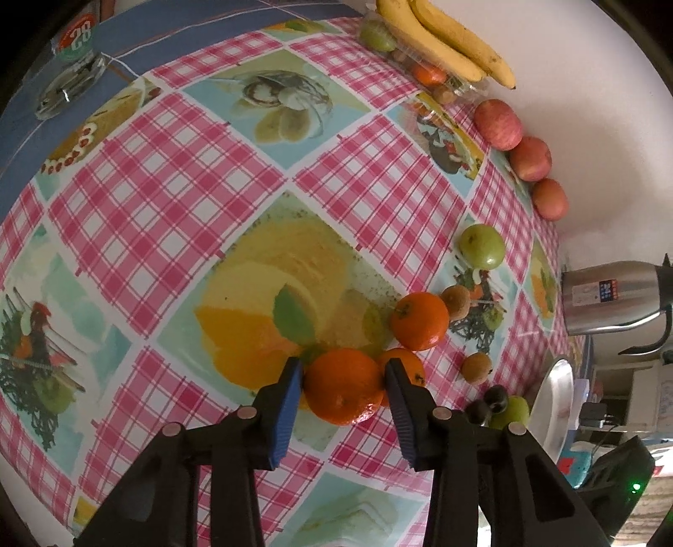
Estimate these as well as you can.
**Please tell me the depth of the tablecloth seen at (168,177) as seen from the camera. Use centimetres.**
approximately 11.5 cm

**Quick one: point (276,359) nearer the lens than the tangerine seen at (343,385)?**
no

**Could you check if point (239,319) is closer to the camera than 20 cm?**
yes

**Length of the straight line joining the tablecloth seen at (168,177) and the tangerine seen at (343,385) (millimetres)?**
approximately 149 mm

